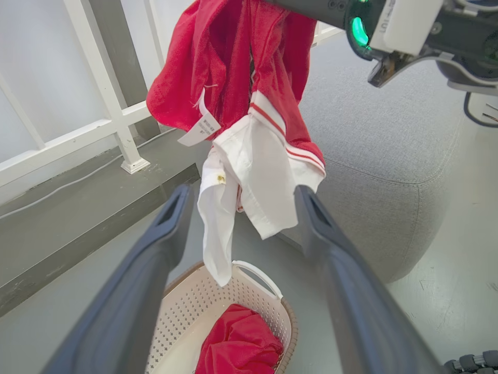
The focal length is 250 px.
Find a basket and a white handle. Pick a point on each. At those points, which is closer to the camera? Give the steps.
Basket: pixel (195, 302), depth ~ 50.9 cm
White handle: pixel (250, 266), depth ~ 44.9 cm
Compare the depths: 44.9 < 50.9
Closer to the camera: white handle
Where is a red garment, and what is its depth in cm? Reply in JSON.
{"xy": [241, 349], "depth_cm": 41.5}
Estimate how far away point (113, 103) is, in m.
0.72
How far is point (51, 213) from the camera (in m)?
0.72
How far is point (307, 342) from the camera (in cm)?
49.9
